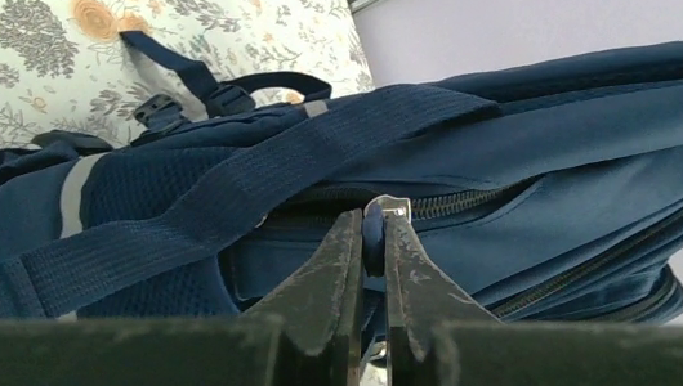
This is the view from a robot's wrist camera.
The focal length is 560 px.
### closer to camera: point (224, 308) or point (366, 14)? Reply in plain English.
Point (224, 308) is in front.

### What's the distance to point (500, 32) from the camera position? Reply in plain English.
Estimated at 32.1 inches.

### Estimate the distance between the camera and point (499, 31). Reply in plain English.
Its depth is about 32.1 inches.

### Quick one: depth of point (503, 5)? Reply in plain English.
Looks like 31.9 inches.

### Does point (240, 139) or point (235, 39) sit farther from the camera? Reply in plain English.
Point (235, 39), it's more distant.

